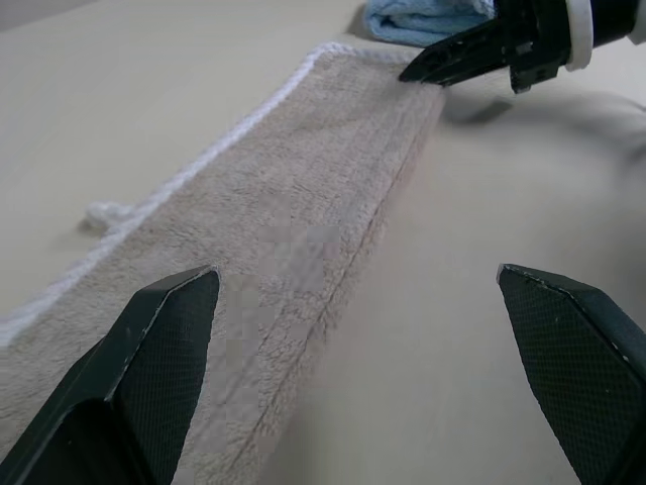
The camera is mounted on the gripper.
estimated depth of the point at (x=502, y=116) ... 28.0 centimetres
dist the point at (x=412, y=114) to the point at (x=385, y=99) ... 2.6 centimetres
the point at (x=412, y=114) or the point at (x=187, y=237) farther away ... the point at (x=412, y=114)
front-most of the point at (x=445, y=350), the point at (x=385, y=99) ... the point at (x=445, y=350)
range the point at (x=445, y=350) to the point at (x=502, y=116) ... 19.9 centimetres
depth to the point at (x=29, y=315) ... 15.2 centimetres
